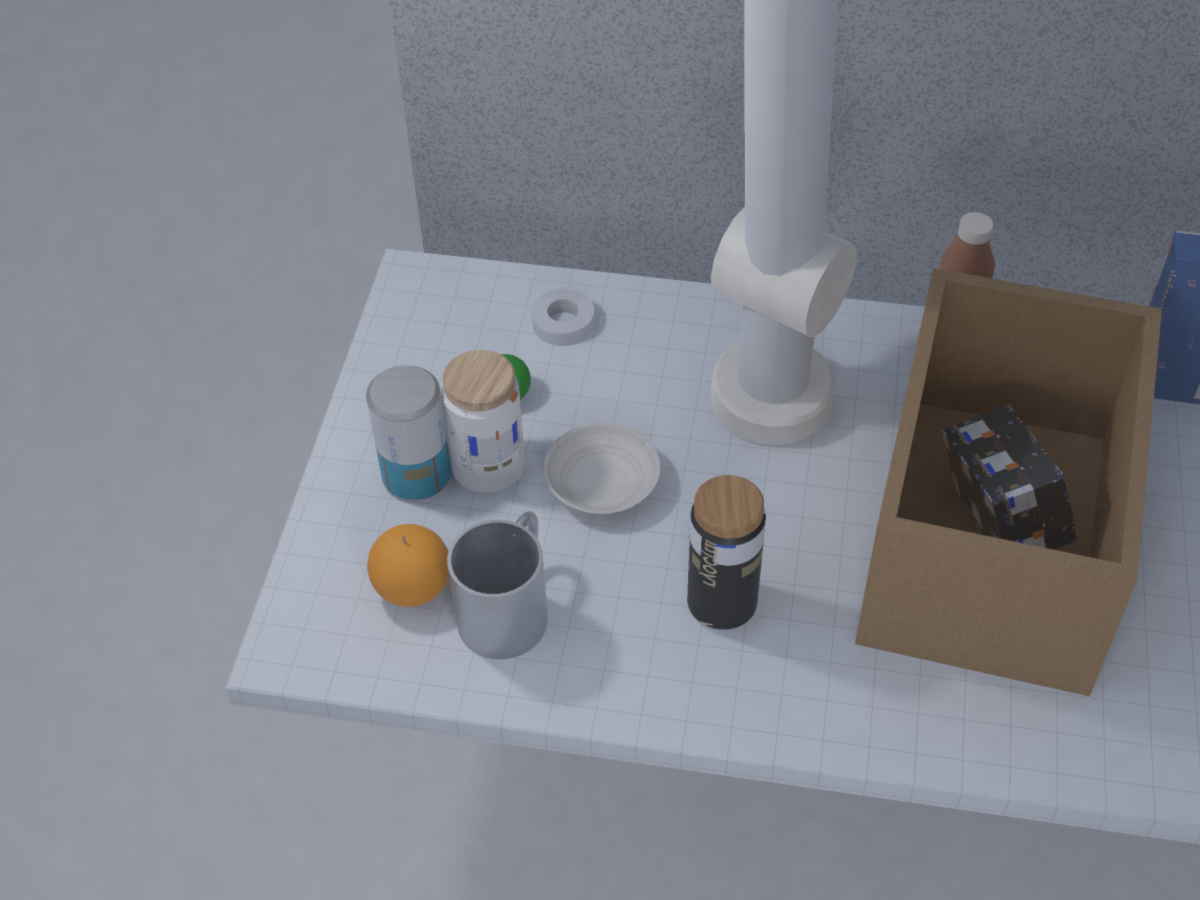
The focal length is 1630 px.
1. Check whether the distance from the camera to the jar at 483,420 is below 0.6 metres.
No
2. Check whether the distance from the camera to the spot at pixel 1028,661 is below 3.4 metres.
Yes
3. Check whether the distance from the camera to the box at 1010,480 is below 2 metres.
Yes
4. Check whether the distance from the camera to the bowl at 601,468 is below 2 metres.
Yes
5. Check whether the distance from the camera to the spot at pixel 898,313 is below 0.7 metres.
No
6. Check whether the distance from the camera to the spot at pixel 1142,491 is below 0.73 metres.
No
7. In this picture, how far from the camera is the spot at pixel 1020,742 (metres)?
1.35 metres
